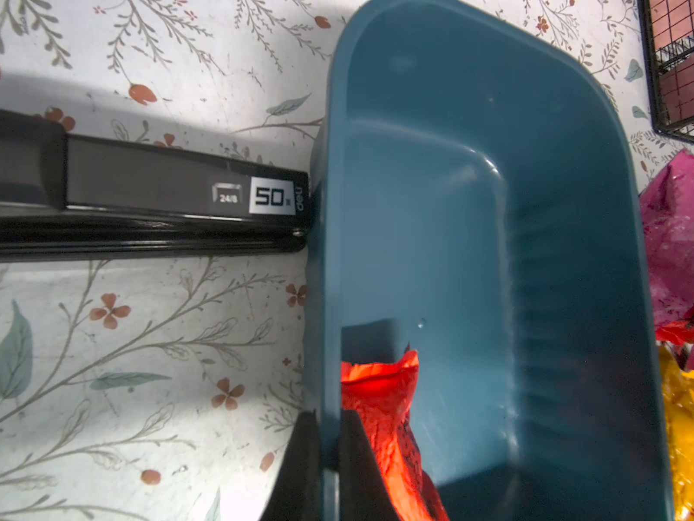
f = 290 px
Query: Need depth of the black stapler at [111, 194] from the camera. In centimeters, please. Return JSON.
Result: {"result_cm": 8.6}
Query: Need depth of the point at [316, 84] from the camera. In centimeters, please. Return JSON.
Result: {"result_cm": 16.8}
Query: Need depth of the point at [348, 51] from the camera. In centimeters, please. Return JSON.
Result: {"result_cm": 9.5}
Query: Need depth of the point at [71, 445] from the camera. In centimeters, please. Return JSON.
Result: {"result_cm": 10.9}
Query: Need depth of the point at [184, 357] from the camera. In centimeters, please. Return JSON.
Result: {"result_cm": 12.8}
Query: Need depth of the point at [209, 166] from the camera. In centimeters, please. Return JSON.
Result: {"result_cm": 10.2}
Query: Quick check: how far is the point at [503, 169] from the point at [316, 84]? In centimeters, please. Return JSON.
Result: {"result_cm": 13.1}
